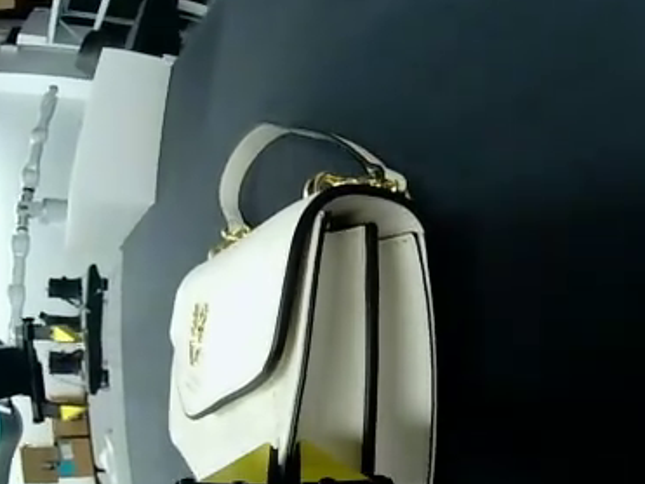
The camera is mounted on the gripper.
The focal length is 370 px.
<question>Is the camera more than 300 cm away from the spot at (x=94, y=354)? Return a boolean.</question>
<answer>false</answer>
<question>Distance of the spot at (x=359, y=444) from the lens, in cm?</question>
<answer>11.2 cm, roughly.</answer>
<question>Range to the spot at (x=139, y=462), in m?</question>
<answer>Maybe 0.525 m.</answer>
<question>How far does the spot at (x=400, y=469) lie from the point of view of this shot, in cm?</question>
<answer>It's 11.6 cm away.</answer>
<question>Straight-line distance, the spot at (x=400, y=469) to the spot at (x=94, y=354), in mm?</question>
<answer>It's about 1940 mm.</answer>
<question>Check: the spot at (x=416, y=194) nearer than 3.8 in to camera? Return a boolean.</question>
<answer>false</answer>
